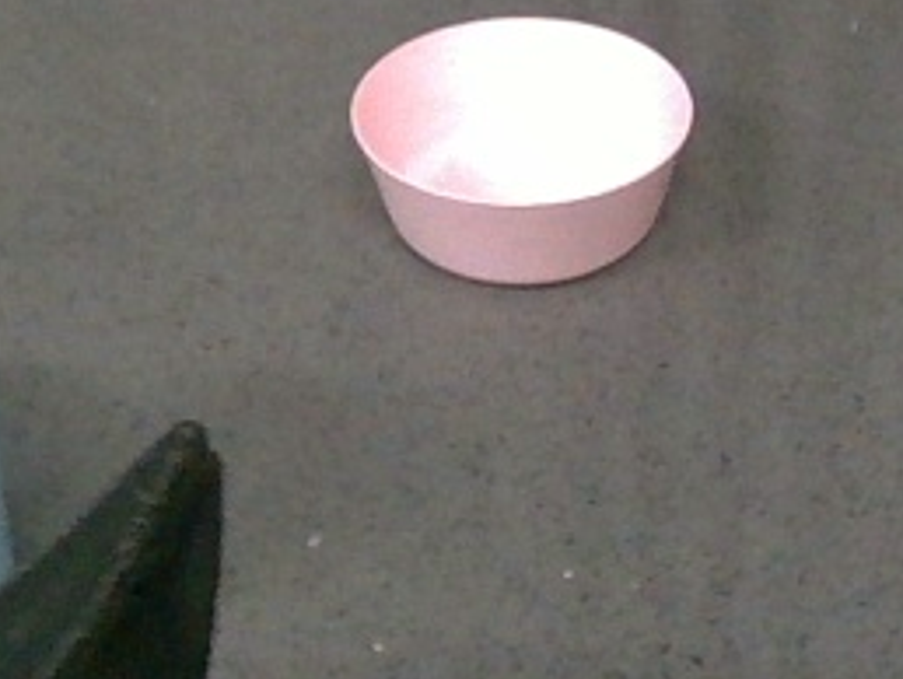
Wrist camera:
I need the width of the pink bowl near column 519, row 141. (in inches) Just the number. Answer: 4.4
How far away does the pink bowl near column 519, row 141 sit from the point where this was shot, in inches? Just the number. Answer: 21.5
